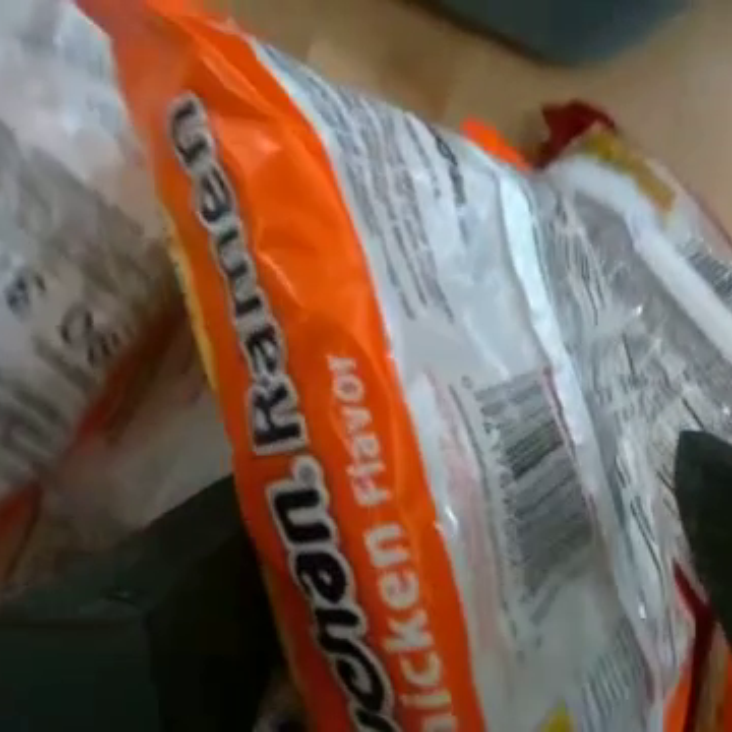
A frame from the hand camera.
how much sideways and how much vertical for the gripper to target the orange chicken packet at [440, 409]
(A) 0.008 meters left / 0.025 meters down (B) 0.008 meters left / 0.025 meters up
B
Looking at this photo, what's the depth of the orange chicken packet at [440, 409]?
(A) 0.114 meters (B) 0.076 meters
B
